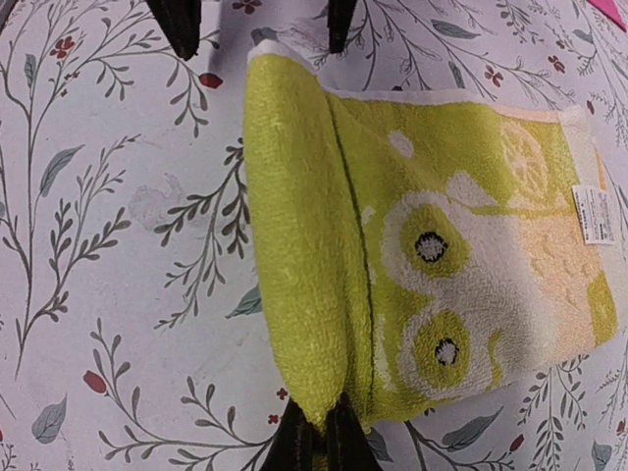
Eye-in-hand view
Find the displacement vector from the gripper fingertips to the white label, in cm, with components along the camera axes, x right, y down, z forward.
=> (13.9, -6.9, 3.5)
